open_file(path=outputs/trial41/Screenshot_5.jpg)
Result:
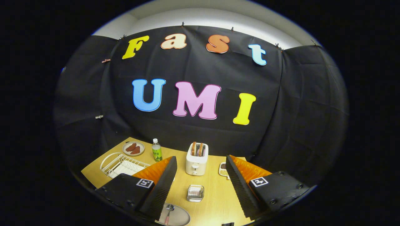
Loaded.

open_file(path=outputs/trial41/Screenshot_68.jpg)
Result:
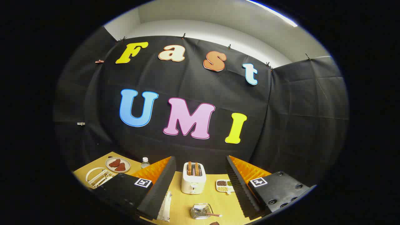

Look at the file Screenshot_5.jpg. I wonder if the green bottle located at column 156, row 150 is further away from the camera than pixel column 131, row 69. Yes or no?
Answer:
No.
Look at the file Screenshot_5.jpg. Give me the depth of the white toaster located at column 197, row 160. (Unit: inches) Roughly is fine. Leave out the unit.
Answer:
20
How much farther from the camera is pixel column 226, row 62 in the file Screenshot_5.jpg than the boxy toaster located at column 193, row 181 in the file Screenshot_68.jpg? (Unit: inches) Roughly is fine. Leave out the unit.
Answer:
11
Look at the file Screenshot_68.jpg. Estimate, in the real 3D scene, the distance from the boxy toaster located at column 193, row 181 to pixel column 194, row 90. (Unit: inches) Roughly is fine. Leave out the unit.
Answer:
26
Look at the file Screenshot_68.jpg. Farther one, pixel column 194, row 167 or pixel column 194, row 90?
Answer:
pixel column 194, row 90
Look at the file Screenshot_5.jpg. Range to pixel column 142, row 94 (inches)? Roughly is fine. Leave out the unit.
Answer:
29
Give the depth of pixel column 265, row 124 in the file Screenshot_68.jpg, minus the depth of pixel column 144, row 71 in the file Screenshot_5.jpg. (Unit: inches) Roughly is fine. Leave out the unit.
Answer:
8
